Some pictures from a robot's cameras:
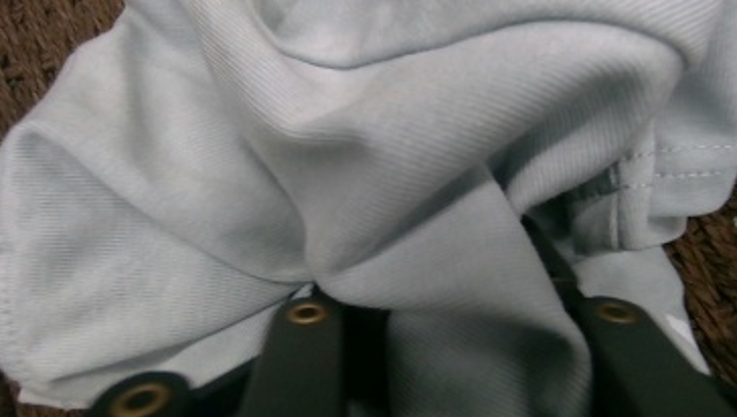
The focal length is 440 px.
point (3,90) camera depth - 17.2 cm
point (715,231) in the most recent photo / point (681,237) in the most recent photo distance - 1.1 cm
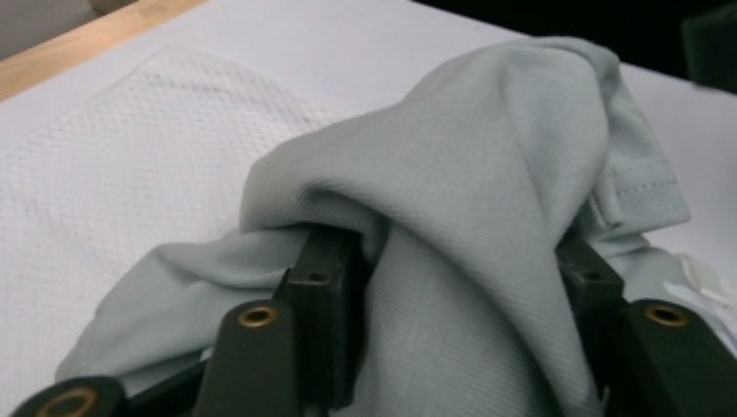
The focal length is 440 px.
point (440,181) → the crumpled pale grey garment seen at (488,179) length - 0.9 cm
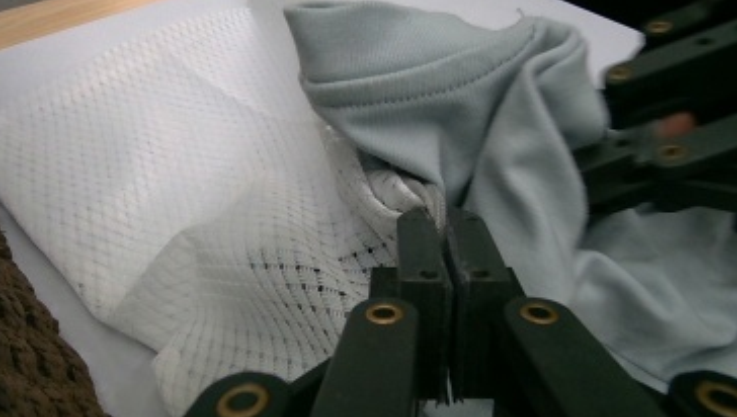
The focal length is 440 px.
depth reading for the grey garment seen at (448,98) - 11.2 cm
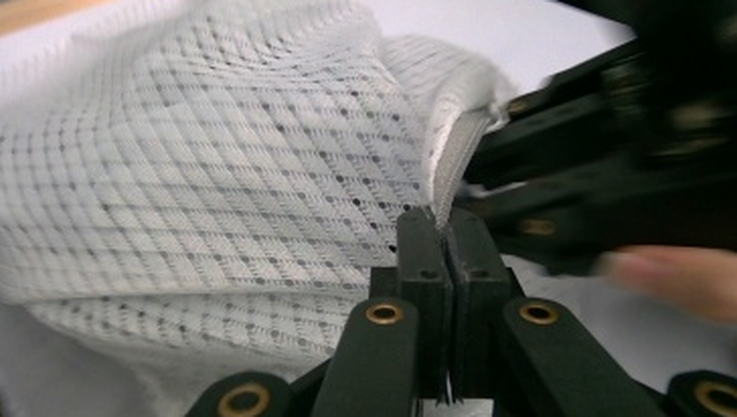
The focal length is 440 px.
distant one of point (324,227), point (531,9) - point (531,9)
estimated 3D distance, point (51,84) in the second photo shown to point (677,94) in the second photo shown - 41.3 cm
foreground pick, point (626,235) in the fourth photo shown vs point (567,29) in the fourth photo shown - point (626,235) in the fourth photo shown
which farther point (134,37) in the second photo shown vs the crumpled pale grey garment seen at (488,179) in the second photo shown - point (134,37) in the second photo shown
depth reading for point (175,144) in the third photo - 26.2 cm
